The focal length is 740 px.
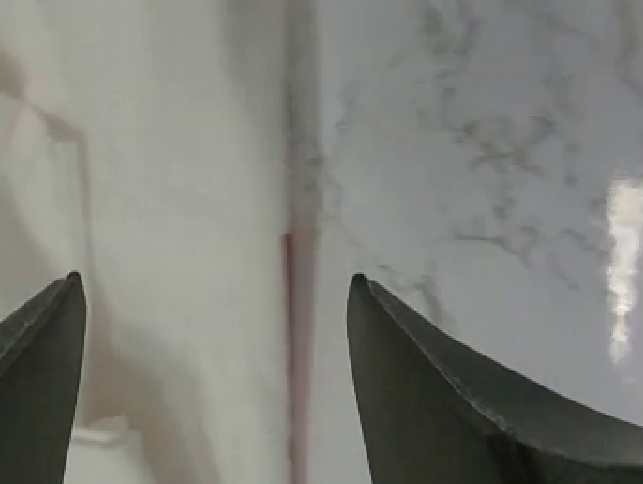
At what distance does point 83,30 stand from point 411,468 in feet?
0.61

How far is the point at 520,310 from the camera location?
0.23 metres

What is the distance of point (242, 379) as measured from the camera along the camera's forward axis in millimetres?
259

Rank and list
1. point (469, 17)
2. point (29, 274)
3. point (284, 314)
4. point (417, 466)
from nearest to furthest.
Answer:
point (417, 466) < point (469, 17) < point (284, 314) < point (29, 274)

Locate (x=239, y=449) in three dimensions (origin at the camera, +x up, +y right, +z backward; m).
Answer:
(-0.075, -0.030, -0.268)

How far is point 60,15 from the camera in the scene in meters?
0.23

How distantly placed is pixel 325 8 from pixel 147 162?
0.259 feet

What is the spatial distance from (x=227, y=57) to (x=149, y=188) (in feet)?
0.18

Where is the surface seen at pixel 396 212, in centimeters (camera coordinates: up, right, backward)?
(0.9, 2.2, -22.6)

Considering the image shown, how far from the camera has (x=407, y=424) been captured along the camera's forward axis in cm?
10.7

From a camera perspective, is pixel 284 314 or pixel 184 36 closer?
pixel 184 36

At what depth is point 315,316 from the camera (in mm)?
244

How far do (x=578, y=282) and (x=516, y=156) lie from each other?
40 mm

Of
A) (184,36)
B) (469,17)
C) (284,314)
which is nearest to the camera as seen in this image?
(469,17)

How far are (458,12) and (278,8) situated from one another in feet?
0.17

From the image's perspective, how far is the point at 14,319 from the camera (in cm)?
11.3

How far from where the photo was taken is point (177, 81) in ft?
0.76

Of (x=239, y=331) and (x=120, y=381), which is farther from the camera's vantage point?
(x=120, y=381)

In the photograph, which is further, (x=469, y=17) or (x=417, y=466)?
(x=469, y=17)

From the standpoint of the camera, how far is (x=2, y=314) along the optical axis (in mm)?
280

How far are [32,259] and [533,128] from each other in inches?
7.15

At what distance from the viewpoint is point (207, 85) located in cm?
22.9

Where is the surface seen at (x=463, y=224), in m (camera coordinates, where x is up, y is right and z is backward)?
(0.006, 0.041, -0.222)
